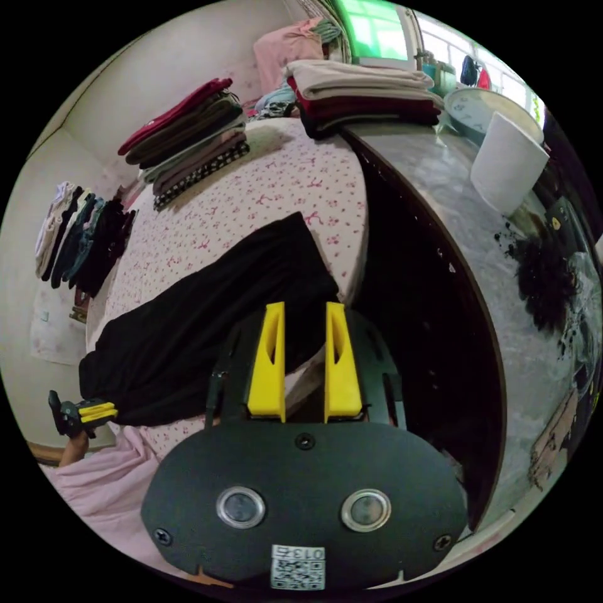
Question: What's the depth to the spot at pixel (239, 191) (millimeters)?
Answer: Around 401 millimeters.

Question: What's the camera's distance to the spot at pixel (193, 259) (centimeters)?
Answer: The depth is 36.5 centimeters.

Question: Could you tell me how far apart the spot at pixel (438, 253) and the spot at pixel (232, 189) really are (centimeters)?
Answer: Around 52.7 centimeters, point to point.

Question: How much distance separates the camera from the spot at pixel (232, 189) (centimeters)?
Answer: The camera is 41.3 centimeters from the spot at pixel (232, 189).

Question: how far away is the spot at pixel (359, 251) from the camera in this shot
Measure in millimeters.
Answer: I'd say 272 millimeters.

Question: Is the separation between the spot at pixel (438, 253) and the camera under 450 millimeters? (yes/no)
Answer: Yes.

